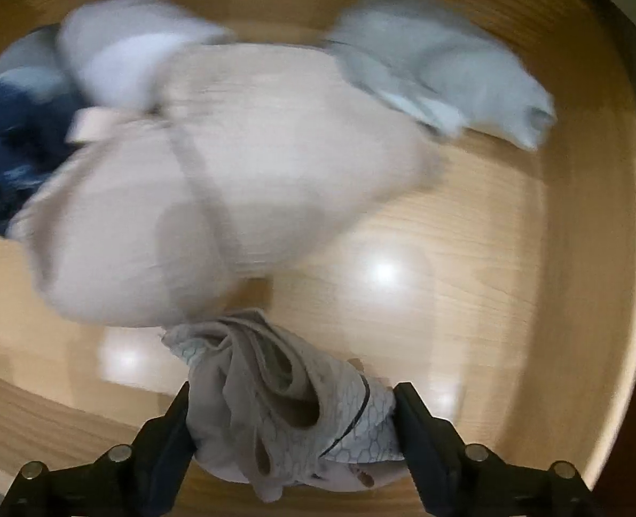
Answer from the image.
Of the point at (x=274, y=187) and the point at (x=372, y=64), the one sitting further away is the point at (x=372, y=64).
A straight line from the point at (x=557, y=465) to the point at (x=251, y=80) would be 15 cm long.
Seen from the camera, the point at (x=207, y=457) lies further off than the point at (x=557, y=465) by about 2 cm.
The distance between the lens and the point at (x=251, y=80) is 10 cm.
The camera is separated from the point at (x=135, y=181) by 9 cm.
